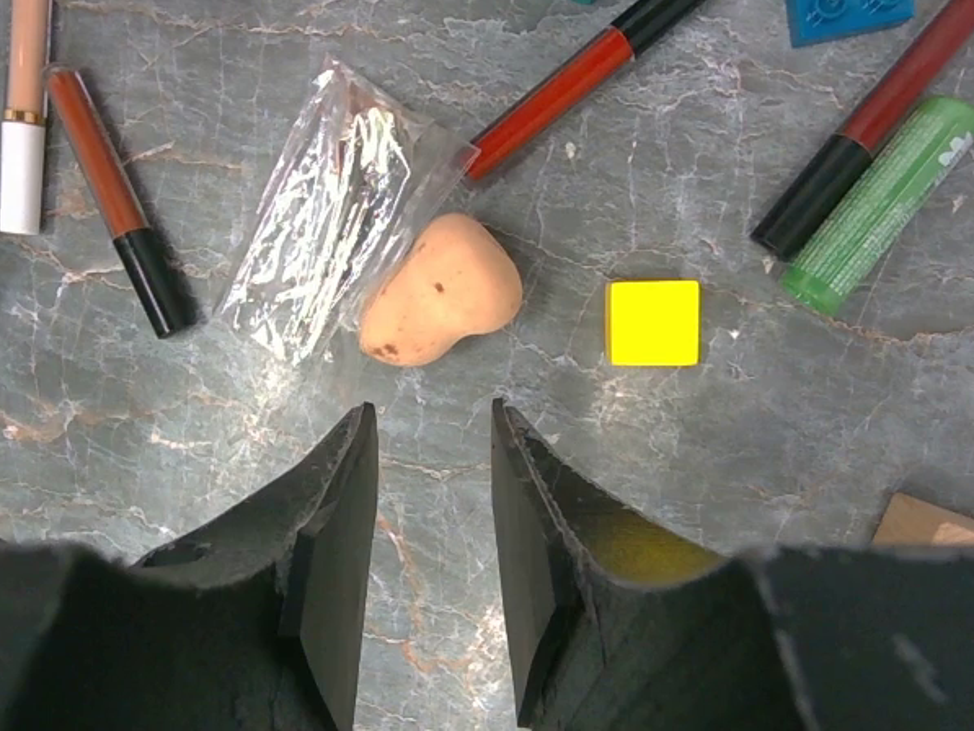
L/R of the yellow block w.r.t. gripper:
right
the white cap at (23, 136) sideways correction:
147 mm to the left
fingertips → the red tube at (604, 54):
135 mm
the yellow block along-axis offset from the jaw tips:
57 mm
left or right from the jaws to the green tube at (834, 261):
right
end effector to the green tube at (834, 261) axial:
66 mm
